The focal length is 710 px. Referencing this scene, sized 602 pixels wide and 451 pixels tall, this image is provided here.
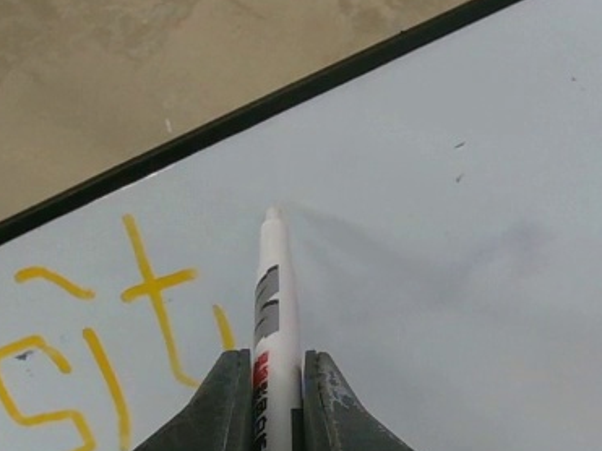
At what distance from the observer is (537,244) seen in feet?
0.739

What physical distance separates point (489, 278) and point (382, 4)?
25.8 cm

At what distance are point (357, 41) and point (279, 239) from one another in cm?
27.5

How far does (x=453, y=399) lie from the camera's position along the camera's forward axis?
23.5cm

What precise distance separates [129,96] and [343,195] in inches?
10.36

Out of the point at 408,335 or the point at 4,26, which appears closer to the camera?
the point at 408,335

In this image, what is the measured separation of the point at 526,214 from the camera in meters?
0.222

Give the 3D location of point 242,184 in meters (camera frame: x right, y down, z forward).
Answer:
(-0.017, -0.012, 0.207)

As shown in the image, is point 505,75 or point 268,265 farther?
point 505,75

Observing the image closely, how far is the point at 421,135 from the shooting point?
21.1 centimetres

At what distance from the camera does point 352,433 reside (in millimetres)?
94

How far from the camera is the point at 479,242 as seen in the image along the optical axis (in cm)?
22.2

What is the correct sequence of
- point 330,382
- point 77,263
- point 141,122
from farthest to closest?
point 141,122, point 77,263, point 330,382

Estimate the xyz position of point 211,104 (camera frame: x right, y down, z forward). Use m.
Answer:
(-0.054, -0.073, 0.428)

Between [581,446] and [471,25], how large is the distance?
0.493ft

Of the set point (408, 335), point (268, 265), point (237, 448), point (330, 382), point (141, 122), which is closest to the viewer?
point (237, 448)

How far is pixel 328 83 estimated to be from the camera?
202 mm

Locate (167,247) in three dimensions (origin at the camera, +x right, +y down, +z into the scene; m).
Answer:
(-0.040, 0.007, 0.209)

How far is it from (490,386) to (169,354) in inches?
4.21

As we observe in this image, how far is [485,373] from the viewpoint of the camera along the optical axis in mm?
234

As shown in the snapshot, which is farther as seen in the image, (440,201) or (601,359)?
(601,359)

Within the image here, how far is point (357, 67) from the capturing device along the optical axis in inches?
7.99

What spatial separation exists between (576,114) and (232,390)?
0.503ft
